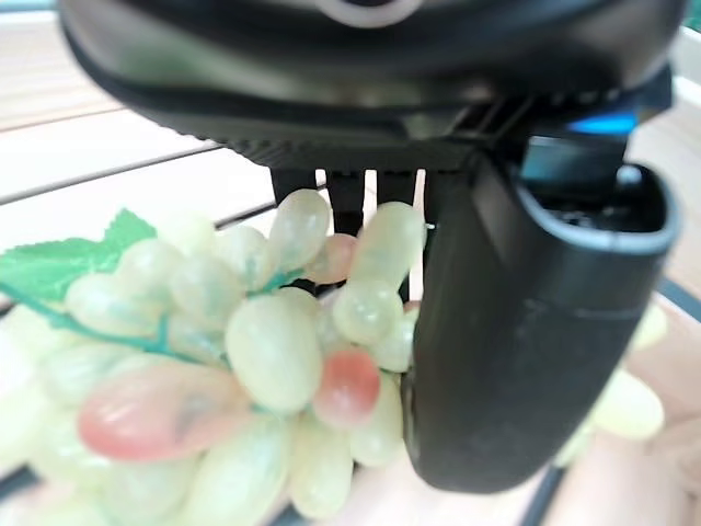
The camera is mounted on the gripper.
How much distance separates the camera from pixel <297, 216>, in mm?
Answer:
105
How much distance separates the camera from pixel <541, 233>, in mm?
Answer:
52
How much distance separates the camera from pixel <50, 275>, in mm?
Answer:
107
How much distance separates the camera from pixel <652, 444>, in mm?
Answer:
166
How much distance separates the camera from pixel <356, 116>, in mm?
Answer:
54
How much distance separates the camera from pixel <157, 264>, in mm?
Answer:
101
